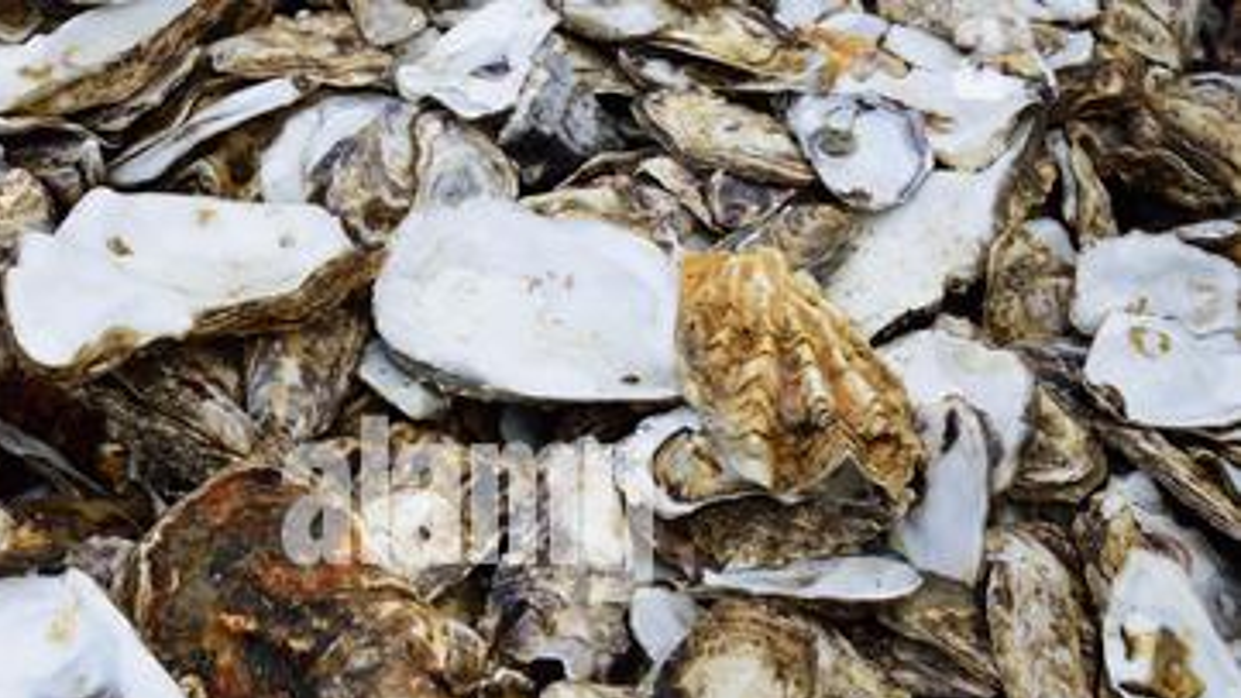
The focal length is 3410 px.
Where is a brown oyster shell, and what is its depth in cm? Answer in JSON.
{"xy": [300, 644], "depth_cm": 87.1}
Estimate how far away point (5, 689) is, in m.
0.866
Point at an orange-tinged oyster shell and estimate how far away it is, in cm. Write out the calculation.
Location: (788, 379)
Endpoints: (685, 259), (902, 500)
Size in pixels = √((902 − 685)² + (500 − 259)²) = 324 px
True size ≈ 8.6 cm
Depth = focal length × true size / size in pixels = 3410 × 8.6 / 324 = 90.5 cm
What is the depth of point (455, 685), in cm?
86.6
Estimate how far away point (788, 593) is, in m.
0.904
